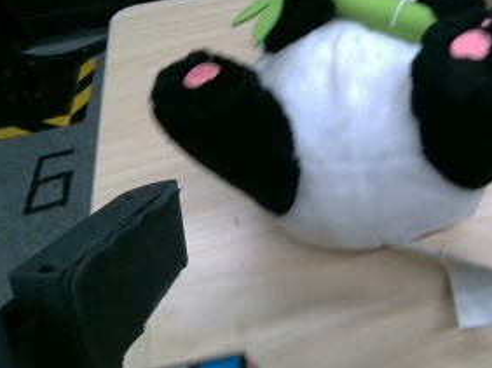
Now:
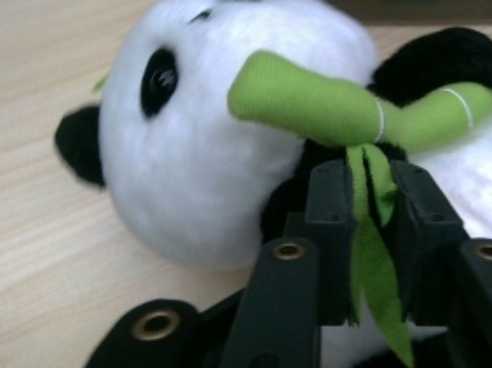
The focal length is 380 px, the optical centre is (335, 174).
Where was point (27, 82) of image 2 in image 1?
hidden
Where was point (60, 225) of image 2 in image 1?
hidden
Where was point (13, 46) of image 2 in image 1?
hidden
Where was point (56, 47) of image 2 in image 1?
hidden
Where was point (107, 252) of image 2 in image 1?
hidden
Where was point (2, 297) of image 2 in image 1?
[246, 241]
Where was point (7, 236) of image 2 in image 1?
hidden
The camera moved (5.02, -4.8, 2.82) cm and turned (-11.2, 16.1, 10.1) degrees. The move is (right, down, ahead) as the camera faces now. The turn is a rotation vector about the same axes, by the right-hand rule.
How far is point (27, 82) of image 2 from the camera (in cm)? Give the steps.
In image 1: hidden, so can't triangulate
Depth ~ 23.6 cm
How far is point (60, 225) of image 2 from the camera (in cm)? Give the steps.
In image 1: hidden, so can't triangulate
Depth ~ 20.1 cm
